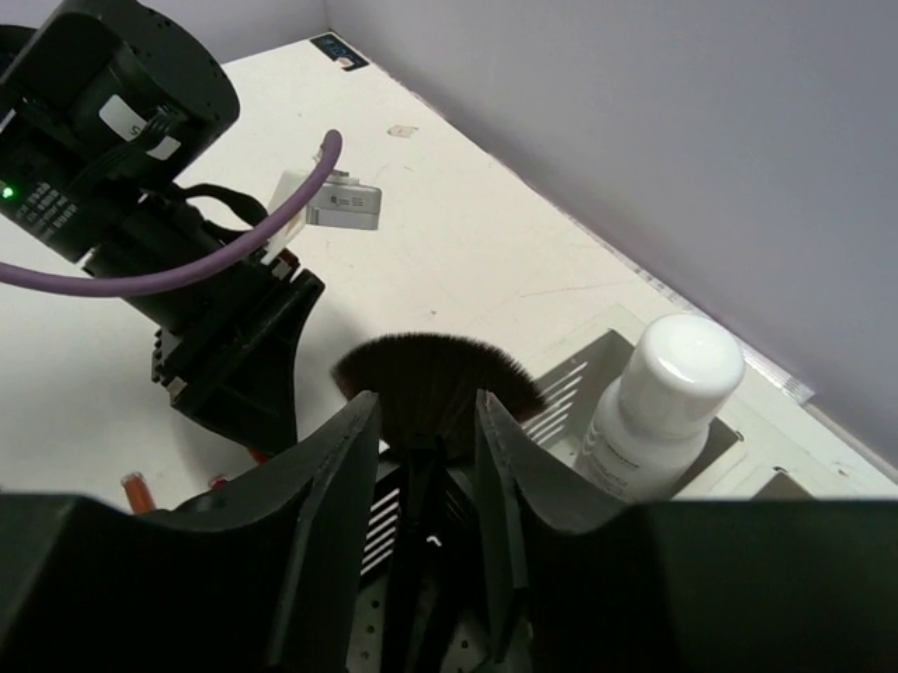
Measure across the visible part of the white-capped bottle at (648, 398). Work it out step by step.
Actual size ≈ 4.0 cm
Edge pixels: (617, 378), (706, 437)
Size in the image = √((706 − 617)² + (437 − 378)²) = 107 px
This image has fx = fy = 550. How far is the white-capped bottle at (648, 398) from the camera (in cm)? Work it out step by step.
Depth = focal length × actual size ÷ size in the image = 550 × 4.0 ÷ 107 = 20.6 cm
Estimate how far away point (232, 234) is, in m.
0.300
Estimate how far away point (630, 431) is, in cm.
21.1
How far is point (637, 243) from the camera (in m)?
0.487
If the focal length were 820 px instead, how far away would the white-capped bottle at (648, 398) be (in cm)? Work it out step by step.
Depth = focal length × actual size ÷ size in the image = 820 × 4.0 ÷ 107 = 30.7 cm
